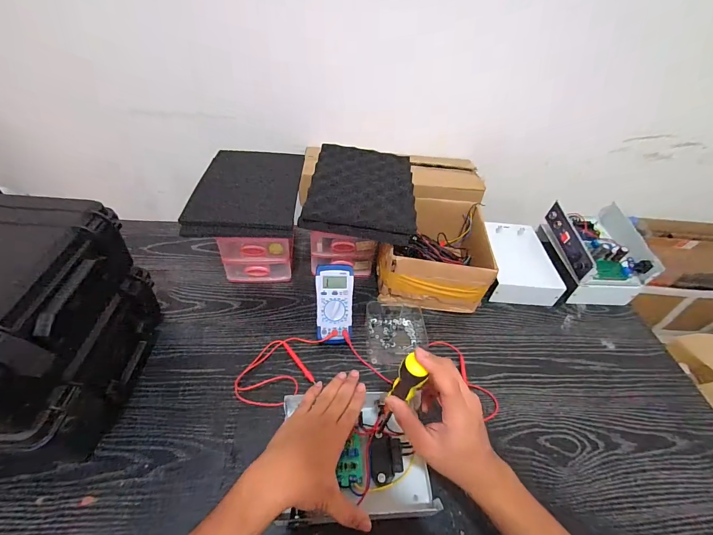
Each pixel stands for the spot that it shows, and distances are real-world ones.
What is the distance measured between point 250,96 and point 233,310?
3.550ft

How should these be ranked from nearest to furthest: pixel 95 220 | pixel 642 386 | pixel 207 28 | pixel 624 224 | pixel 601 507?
pixel 95 220 < pixel 601 507 < pixel 642 386 < pixel 624 224 < pixel 207 28

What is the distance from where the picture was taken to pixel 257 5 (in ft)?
3.83

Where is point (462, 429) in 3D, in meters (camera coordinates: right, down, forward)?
(0.103, 0.157, 0.310)

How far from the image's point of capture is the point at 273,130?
55.87 inches

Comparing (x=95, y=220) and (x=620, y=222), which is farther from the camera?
(x=620, y=222)

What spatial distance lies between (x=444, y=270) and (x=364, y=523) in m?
0.38

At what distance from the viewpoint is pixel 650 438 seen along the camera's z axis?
0.52 meters

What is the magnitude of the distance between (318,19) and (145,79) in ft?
2.24

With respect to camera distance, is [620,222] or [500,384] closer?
[500,384]

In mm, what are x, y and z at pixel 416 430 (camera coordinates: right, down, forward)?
(64, 174, 340)

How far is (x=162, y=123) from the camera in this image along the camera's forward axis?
119.7 centimetres

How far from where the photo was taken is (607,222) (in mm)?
755

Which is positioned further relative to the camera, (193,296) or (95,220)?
(193,296)

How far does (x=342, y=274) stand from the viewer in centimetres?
57.4

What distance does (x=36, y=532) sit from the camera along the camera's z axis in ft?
1.25

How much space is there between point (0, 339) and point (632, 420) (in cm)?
85.4

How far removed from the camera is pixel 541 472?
47.9 centimetres

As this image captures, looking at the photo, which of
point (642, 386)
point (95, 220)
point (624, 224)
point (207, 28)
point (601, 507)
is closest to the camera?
point (95, 220)

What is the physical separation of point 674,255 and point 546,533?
5.116 feet

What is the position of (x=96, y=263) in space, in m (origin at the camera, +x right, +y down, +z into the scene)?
(-0.320, -0.005, 0.393)

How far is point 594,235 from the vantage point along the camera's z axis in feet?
2.37

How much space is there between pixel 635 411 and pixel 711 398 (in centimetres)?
18.1
